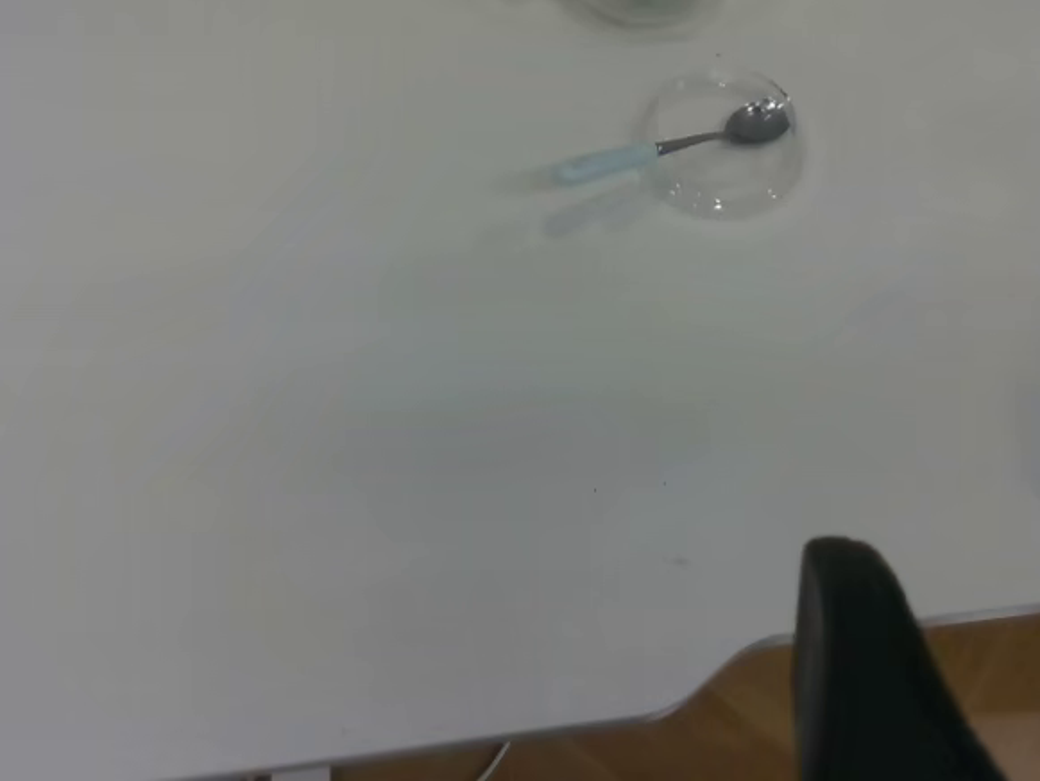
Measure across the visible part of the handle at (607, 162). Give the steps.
True size ≈ 5.6 cm
Endpoints: (554, 176), (658, 150)
Size in the image = √((658 − 554)² + (176 − 150)²) = 107 px
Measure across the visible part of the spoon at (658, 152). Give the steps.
True size ≈ 12.6 cm
Endpoints: (561, 182), (787, 114)
Size in the image = √((787 − 561)² + (182 − 114)²) = 236 px
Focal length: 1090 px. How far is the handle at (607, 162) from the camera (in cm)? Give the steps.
Depth = focal length × true size ÷ size in the image = 1090 × 5.6 ÷ 107 = 57.0 cm
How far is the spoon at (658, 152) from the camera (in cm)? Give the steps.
Depth = focal length × true size ÷ size in the image = 1090 × 12.6 ÷ 236 = 58.2 cm
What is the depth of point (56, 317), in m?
0.51
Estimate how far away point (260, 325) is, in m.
0.51
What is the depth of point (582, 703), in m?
0.45
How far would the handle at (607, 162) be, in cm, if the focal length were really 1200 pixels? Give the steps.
Depth = focal length × true size ÷ size in the image = 1200 × 5.6 ÷ 107 = 62.8 cm
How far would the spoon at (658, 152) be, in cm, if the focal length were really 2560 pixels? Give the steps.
Depth = focal length × true size ÷ size in the image = 2560 × 12.6 ÷ 236 = 136.7 cm
